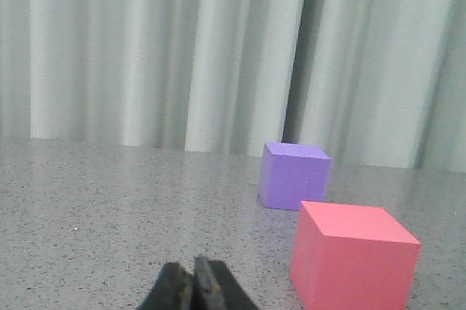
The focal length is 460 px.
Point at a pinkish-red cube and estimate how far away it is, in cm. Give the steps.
Pixel: (354, 254)
Edge pixels: (291, 258), (413, 269)
Size in pixels = √((413 - 291)² + (269 - 258)²) = 122 px
Physical size ≈ 8.2 cm
Depth = focal length × physical size / size in pixels = 460 × 8.2 / 122 = 30.9 cm
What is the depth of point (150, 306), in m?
0.095
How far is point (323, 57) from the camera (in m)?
0.675
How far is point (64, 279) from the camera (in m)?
0.323
